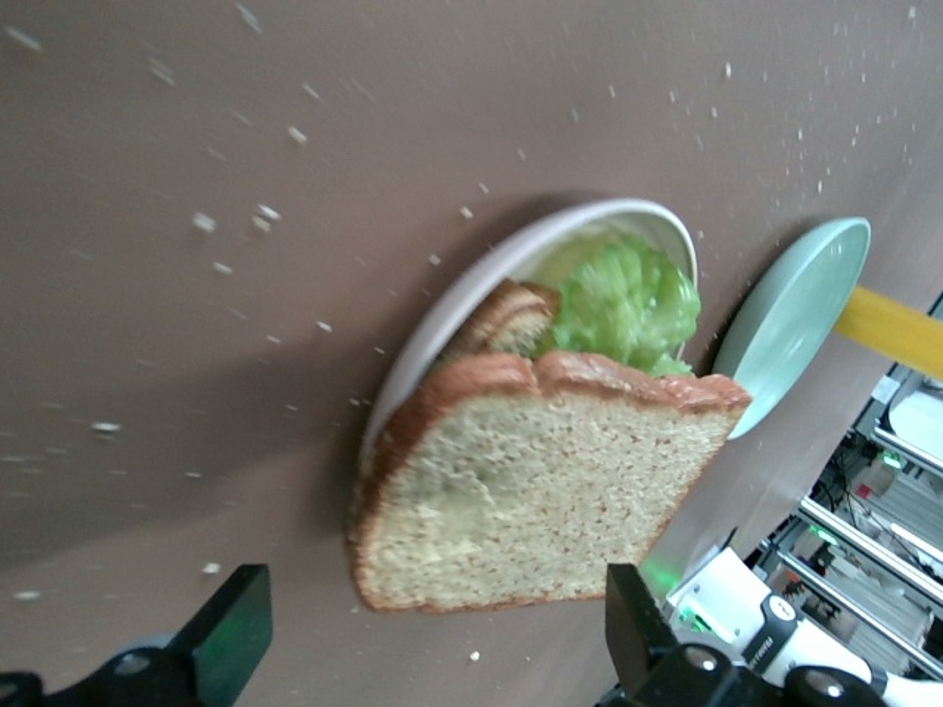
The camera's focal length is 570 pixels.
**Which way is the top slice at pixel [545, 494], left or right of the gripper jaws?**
Right.

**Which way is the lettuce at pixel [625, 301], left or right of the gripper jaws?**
Right.

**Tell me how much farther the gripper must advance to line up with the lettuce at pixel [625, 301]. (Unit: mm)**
67 mm.

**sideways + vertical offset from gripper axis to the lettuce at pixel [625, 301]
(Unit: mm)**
Right by 69 mm, up by 80 mm.

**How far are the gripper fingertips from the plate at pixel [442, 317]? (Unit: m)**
0.082 m.

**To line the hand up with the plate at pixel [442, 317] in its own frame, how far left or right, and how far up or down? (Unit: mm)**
Left by 1 mm, up by 74 mm.

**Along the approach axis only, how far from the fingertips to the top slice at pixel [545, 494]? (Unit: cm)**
4.8 cm.

